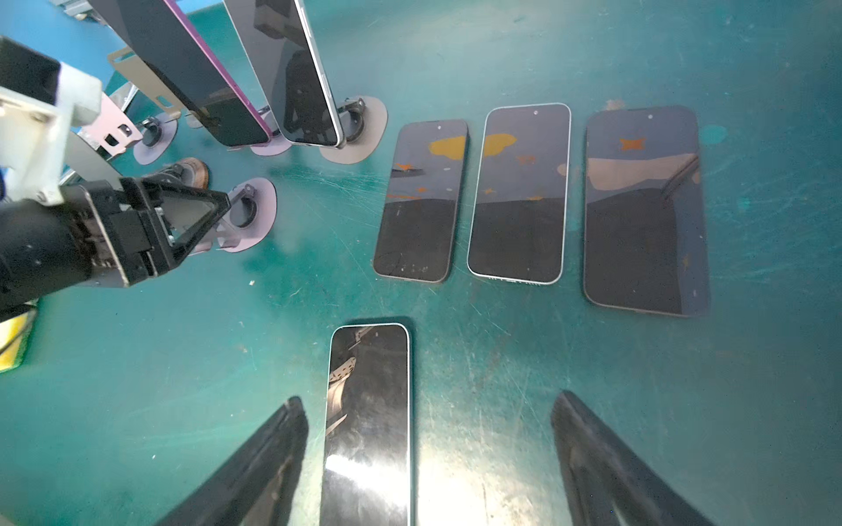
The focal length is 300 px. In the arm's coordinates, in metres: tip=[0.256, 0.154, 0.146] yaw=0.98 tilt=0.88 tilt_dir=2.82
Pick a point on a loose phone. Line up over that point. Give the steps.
Loose phone: at (369, 423)
Where the gripper would land: (476, 383)
Offset right in the picture ≈ -0.083 m
Offset up in the picture ≈ -0.027 m
Picture right, in the arm's axes = (cos(yaw), sin(yaw)) = (cos(0.98), sin(0.98)) = (0.557, 0.830)
Picture up, in the arm's axes = (-sin(yaw), cos(yaw)) = (-0.830, 0.557)
Move = offset right × picture right + offset up × picture up = -0.083 × (0.557, 0.830) + (-0.027) × (-0.830, 0.557) = (-0.024, -0.084) m
Goal = tip + move = (0.256, 0.154) + (-0.024, -0.084) = (0.232, 0.070) m
Distance to move = √((-0.024)² + (-0.084)²) = 0.087 m
Lined up already (within 0.02 m)? 0.087 ≥ 0.02, so no
